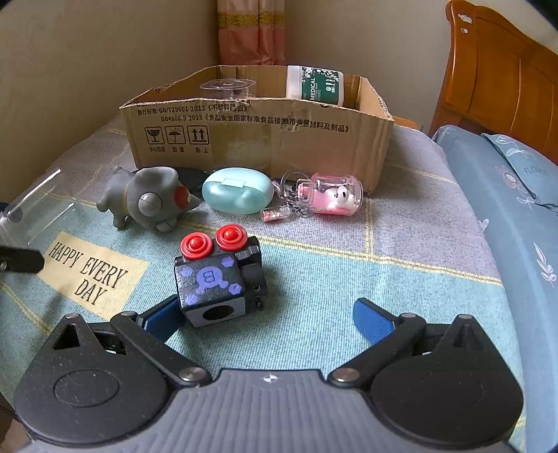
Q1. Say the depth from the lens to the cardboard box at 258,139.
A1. about 0.205 metres

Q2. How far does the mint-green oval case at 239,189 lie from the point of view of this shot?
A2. about 0.197 metres

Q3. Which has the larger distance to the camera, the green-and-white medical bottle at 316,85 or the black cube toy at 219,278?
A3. the green-and-white medical bottle

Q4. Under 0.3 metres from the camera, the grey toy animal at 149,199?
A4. yes

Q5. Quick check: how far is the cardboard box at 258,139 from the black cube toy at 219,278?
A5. about 0.128 metres

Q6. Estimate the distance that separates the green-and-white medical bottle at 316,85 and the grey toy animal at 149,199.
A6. about 0.290 metres

